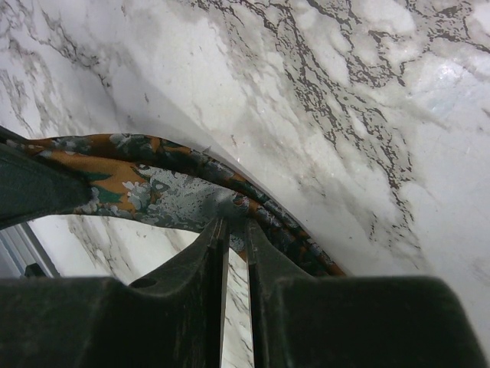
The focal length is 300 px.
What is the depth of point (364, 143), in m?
0.12
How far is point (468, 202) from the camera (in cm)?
10.1
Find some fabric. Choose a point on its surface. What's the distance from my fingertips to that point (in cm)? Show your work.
Where the fingertips would meet: at (235, 225), depth ≈ 14.9 cm
Fabric: at (151, 180), depth ≈ 13.8 cm
Ahead = object depth - fingertip depth = 13.8 - 14.9 = -1.1 cm
Right of the fingertips ≈ -3.8 cm
Down from the fingertips ≈ -2.2 cm
Distance = sqrt(ahead^2 + right^2 + down^2) = sqrt((-1.1)^2 + (-3.8)^2 + (-2.2)^2) = 4.5 cm
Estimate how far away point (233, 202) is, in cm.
14.2
